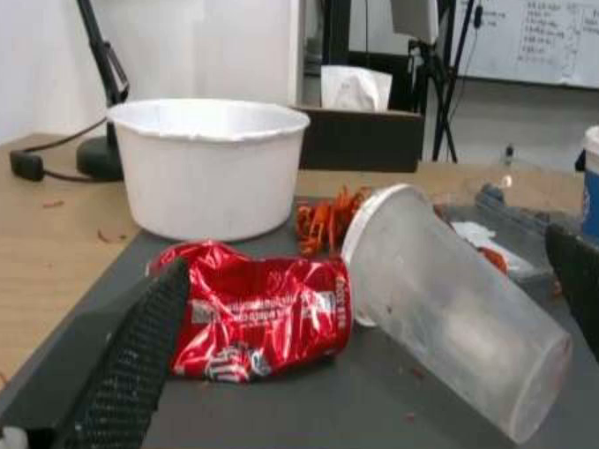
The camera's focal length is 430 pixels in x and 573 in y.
Figure out whether the crushed red can at (258,325) or the white bowl at (211,166) is nearer the camera.
the crushed red can
Estimate depth: the spot at pixel (424,313).
around 0.261 metres
Is the spot at pixel (590,312) more than 0.04 metres from where the picture was taken?
yes
What's the camera depth reading for the spot at pixel (198,175)?
around 0.417 metres
Next, the distance between the crushed red can at (258,325) and the white bowl at (211,166).
around 0.172 metres
What's the distance from my viewpoint to the spot at pixel (553,154)?
around 2.758 metres
If I'm looking through this camera, how far away is the spot at pixel (197,168)?
around 0.414 metres
